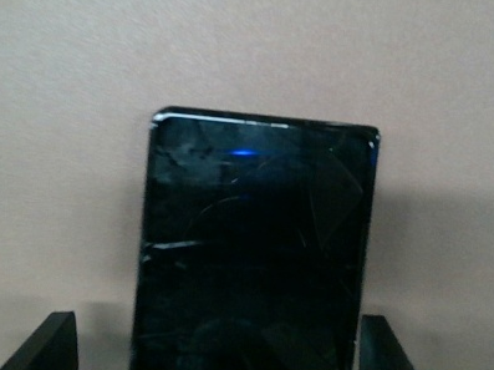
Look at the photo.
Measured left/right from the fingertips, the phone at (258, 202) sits 1.2 cm to the right.
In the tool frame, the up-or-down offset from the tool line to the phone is 4.8 cm up.
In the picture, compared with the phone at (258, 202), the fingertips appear lower.
